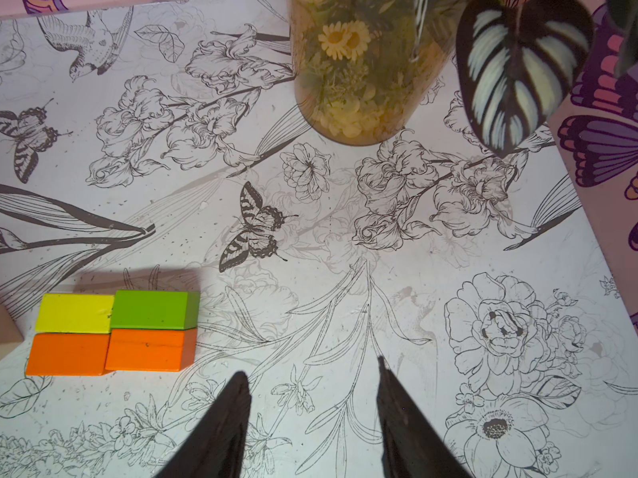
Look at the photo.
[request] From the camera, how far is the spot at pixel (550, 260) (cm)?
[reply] 28.9 cm
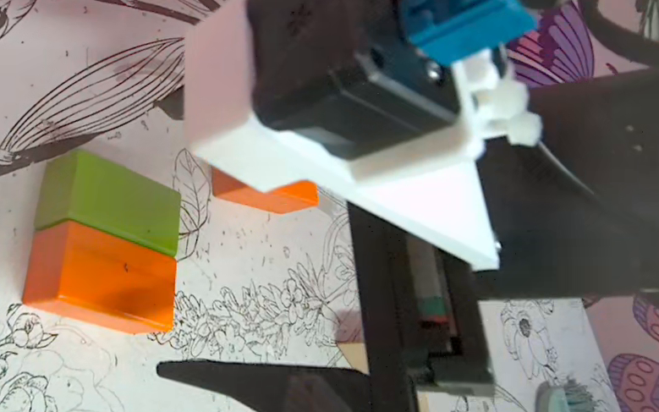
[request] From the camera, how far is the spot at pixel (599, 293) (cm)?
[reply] 19.5 cm
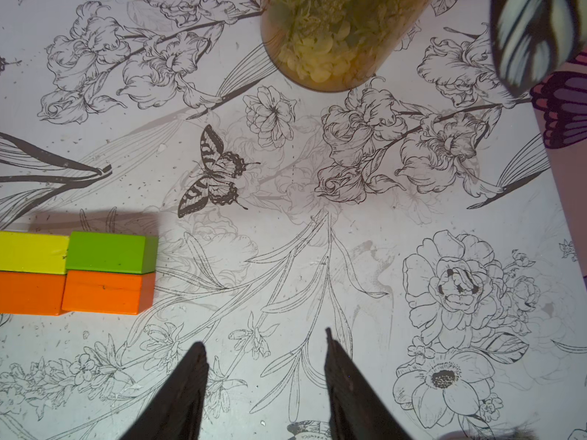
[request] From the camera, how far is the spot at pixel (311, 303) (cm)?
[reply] 24.1 cm
